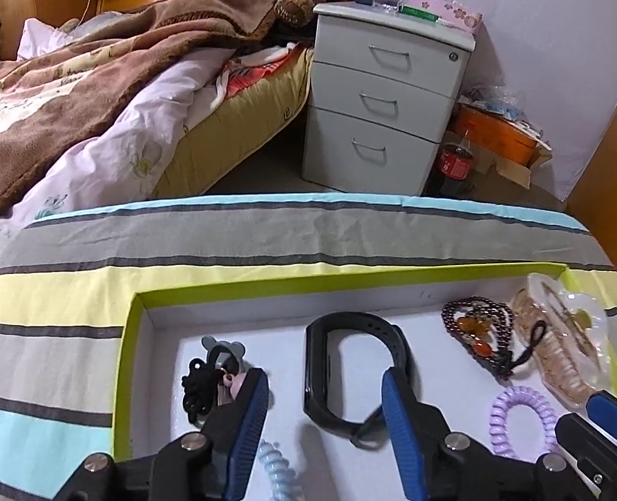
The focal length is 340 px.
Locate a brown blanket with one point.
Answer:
(27,131)

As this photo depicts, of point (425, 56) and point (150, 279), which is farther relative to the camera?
point (425, 56)

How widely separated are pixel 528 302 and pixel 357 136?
0.83m

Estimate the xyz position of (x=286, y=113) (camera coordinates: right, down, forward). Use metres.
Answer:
(-0.059, -0.362, 0.841)

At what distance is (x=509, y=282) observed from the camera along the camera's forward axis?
19.1cm

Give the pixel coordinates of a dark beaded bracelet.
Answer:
(480,332)

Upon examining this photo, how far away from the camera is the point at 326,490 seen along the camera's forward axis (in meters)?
0.12

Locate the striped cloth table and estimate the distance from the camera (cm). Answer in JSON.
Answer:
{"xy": [274, 236], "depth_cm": 22.4}

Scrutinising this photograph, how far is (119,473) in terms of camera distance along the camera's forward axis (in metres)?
0.06

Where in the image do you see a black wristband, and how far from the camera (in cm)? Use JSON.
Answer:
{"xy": [323, 351], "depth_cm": 15.2}

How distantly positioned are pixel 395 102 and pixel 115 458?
35.44 inches

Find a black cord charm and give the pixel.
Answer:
[211,378]

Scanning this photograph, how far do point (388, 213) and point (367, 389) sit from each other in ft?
0.45

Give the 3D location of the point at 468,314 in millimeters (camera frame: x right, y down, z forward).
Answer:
(94, 36, 181)

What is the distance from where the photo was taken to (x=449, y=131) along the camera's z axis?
3.137 ft

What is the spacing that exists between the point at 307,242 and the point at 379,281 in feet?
0.22

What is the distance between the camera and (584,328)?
0.506ft

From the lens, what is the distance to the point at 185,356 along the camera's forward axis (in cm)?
16.0

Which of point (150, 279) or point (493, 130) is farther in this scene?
point (493, 130)

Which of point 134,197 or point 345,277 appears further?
point 134,197

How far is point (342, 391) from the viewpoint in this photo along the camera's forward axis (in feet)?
0.51

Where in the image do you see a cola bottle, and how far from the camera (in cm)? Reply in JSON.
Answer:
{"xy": [458, 164], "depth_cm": 92.8}

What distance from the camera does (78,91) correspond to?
57.7 cm
